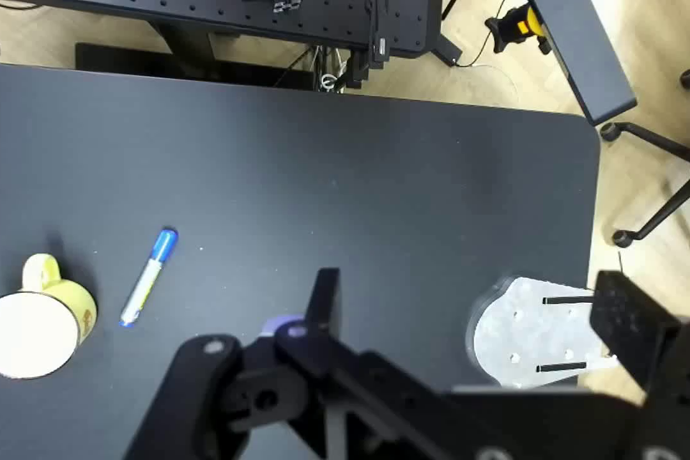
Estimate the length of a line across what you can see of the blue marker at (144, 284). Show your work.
Physical size ≈ 13.3 cm
Endpoints: (125, 326), (171, 229)
Size in the image = √((171 − 125)² + (326 − 229)²) = 107 px
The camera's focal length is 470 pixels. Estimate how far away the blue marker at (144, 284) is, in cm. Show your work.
Depth = focal length × physical size / size in the image = 470 × 13.3 / 107 = 58.4 cm
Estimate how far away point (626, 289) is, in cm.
14.1
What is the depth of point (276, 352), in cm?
11.2
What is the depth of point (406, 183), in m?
0.674
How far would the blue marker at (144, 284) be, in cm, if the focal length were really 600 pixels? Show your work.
Depth = focal length × physical size / size in the image = 600 × 13.3 / 107 = 74.6 cm
